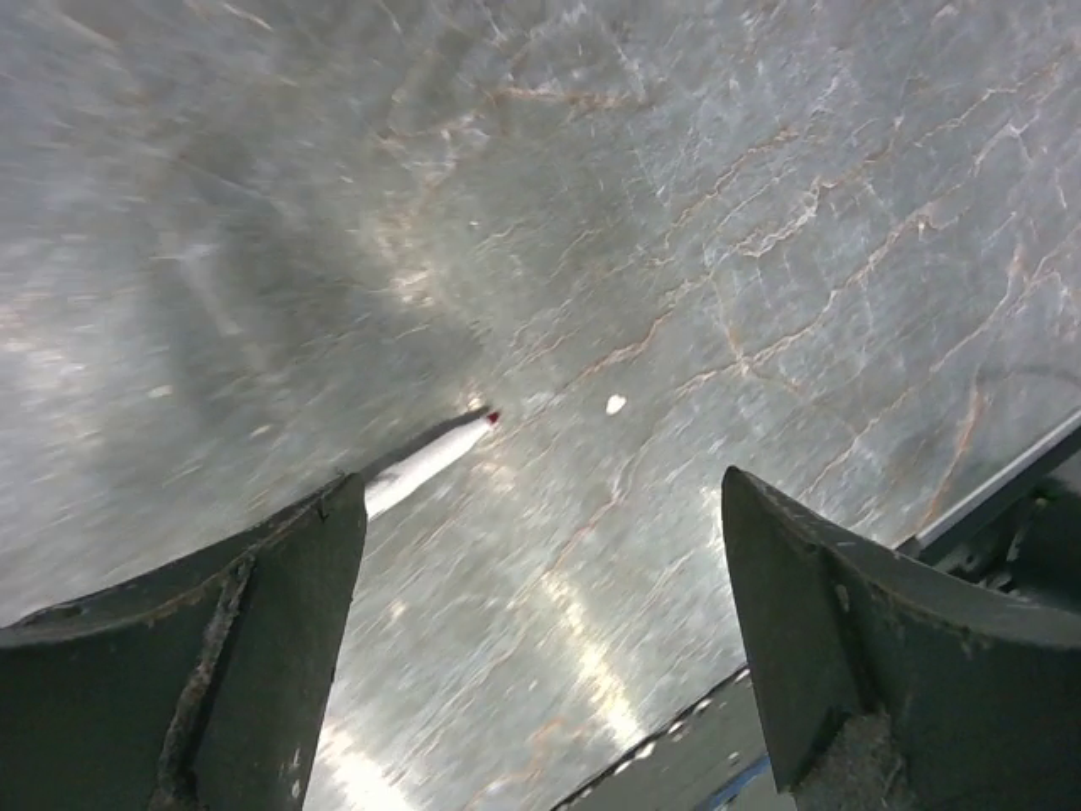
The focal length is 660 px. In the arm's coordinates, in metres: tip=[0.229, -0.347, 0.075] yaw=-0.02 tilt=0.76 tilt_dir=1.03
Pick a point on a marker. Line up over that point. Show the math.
Marker: pixel (402, 477)
Going straight down, the gripper lands at: (455, 428)
Offset right in the image ≈ -0.018 m
Offset up in the image ≈ -0.013 m
Image right, in the arm's axes = (cos(yaw), sin(yaw)) = (cos(-0.02), sin(-0.02)) = (1.000, -0.020)
Image up, in the arm's axes = (-sin(yaw), cos(yaw)) = (0.020, 1.000)
Move = offset right × image right + offset up × image up = -0.018 × (1.000, -0.020) + (-0.013) × (0.020, 1.000) = (-0.018, -0.013) m
Goal = tip + move = (0.229, -0.347) + (-0.018, -0.013) = (0.211, -0.360) m
Distance to move = √((-0.018)² + (-0.013)²) = 0.022 m
Already lined up (within 0.02 m)? 0.022 ≥ 0.02, so no
